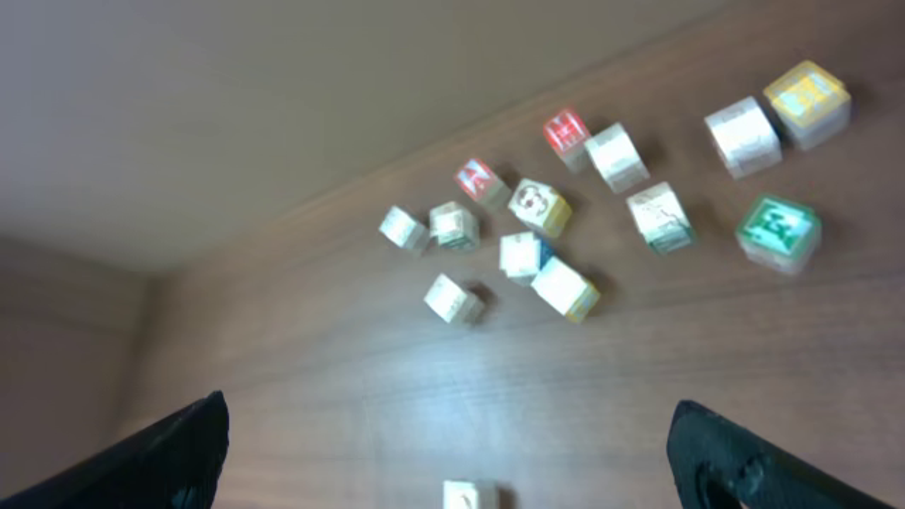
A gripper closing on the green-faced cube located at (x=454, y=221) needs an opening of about 4.5cm.
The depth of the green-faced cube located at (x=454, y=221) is 42.6cm.
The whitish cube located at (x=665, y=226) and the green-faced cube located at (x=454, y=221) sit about 18.3cm from each other.
